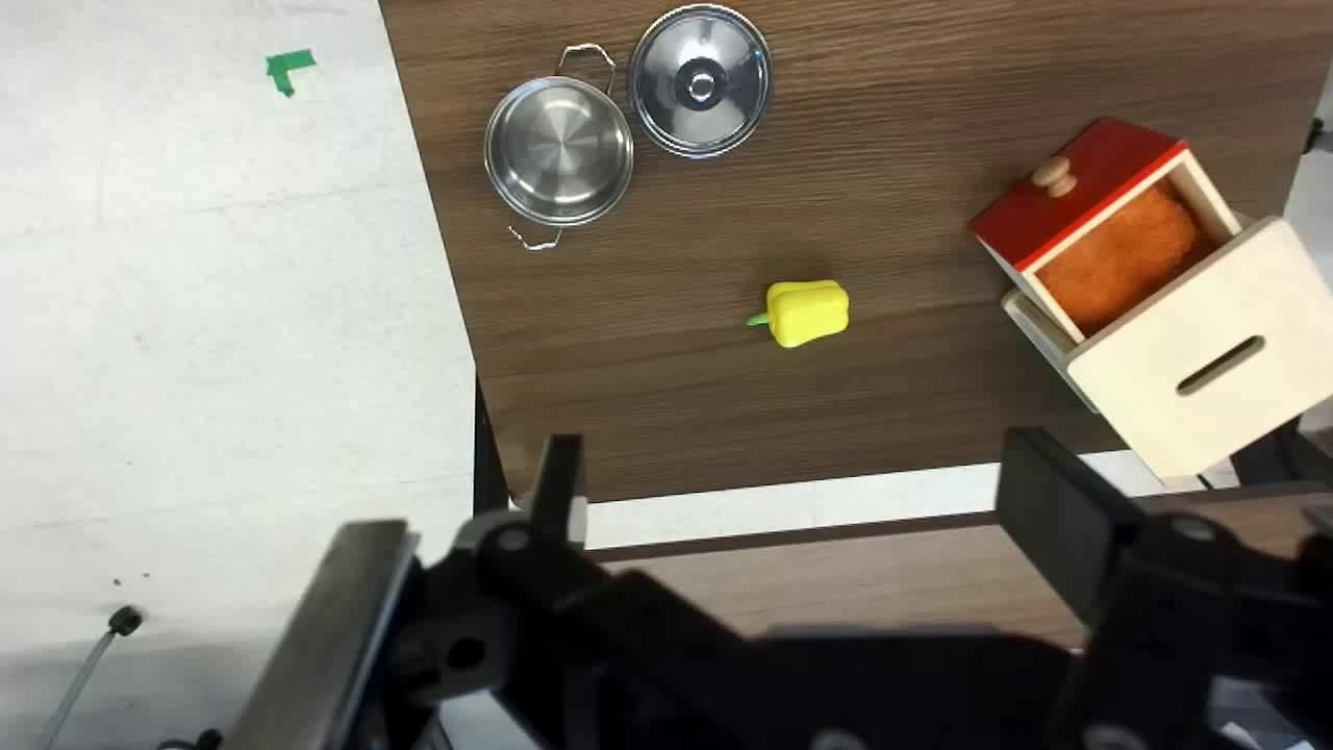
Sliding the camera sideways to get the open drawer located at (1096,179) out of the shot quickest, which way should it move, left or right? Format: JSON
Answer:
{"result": "left"}
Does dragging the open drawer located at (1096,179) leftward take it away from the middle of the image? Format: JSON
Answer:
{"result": "no"}
